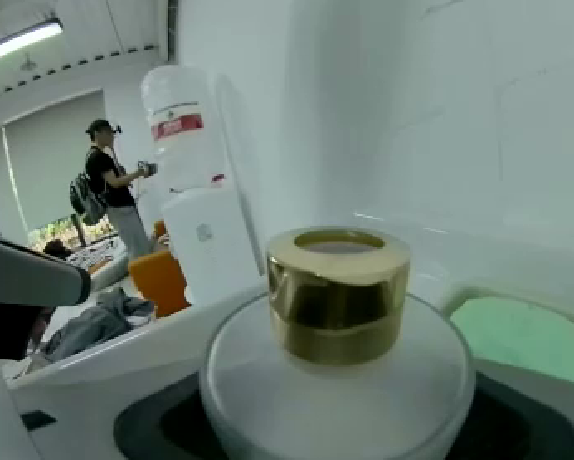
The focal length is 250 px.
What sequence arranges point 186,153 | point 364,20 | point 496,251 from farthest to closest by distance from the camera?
point 186,153 > point 364,20 > point 496,251

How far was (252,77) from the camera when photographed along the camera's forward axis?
56.9 centimetres

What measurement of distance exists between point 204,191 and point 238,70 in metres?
0.44

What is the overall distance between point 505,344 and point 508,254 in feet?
0.29

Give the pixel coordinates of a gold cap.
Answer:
(337,301)

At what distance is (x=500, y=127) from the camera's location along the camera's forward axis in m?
0.14

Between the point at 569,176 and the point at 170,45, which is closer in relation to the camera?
the point at 569,176

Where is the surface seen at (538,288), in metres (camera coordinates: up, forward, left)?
(-0.042, 0.119, -0.174)

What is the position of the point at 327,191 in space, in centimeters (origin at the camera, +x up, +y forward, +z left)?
(6.2, 40.0, -6.5)

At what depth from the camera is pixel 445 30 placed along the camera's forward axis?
0.15 m

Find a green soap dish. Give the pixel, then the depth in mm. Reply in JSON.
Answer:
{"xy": [531, 342], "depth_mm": 84}

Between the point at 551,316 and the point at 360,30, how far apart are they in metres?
0.32

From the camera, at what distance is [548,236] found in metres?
0.12

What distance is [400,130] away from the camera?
22.9cm

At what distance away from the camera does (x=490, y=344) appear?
9.8cm

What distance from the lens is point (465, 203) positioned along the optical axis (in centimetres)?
18.3

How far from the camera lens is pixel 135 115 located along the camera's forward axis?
122.92 inches

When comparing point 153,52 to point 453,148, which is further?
point 153,52
